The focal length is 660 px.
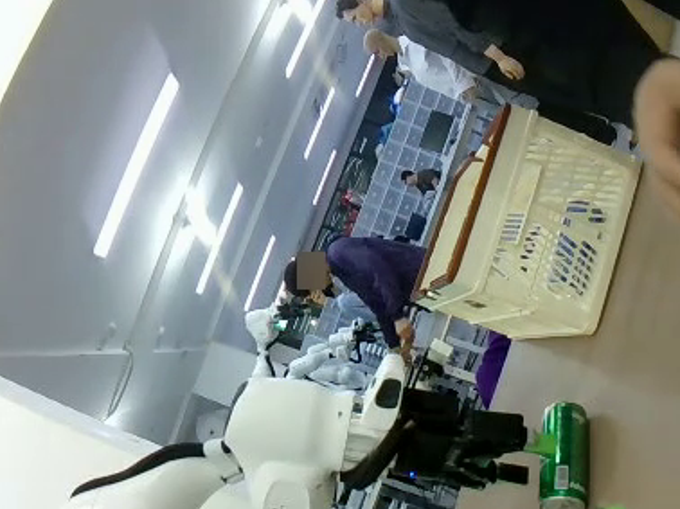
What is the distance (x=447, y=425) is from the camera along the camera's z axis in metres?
0.598

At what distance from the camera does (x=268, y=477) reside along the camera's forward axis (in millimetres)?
576

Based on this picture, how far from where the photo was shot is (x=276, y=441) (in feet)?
1.921

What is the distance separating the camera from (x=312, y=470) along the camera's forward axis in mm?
579

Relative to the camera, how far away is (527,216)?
0.754 metres

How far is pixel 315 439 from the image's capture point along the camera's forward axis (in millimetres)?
585

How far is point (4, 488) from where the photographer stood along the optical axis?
1.305 m

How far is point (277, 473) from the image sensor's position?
0.574 metres
